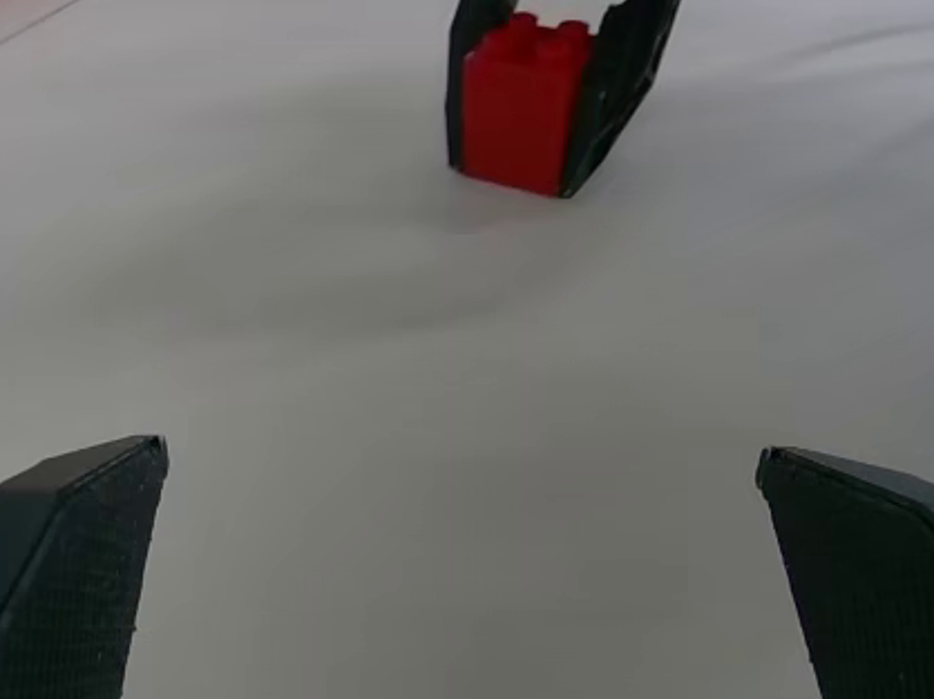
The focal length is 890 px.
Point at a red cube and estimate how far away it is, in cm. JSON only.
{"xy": [526, 97], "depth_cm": 25.5}
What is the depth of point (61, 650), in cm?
7.0
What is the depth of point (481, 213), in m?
0.279
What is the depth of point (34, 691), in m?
0.066
